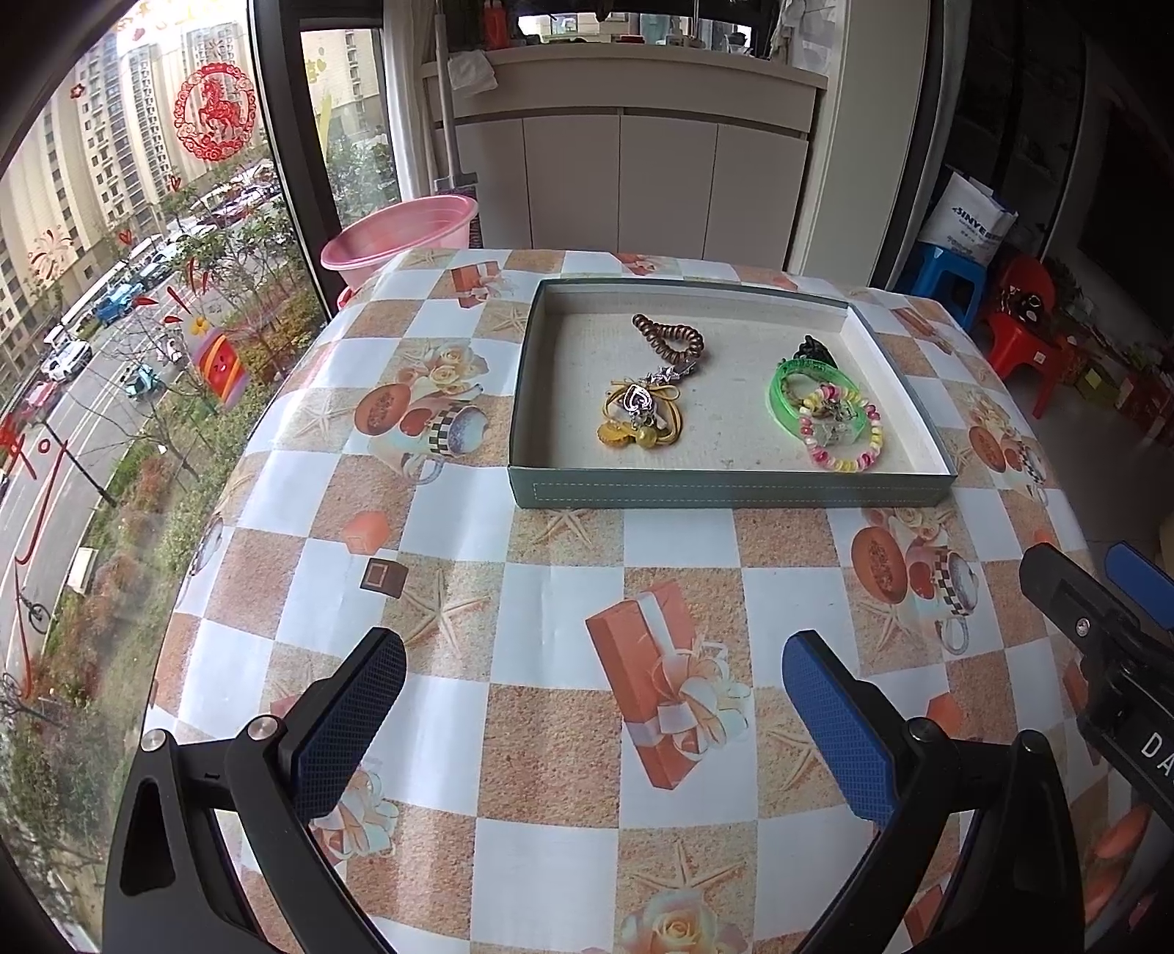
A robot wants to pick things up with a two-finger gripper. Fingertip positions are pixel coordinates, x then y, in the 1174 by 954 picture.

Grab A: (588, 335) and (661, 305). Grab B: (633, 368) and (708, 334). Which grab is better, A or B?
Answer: B

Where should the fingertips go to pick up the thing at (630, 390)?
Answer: [[632, 377], [693, 390]]

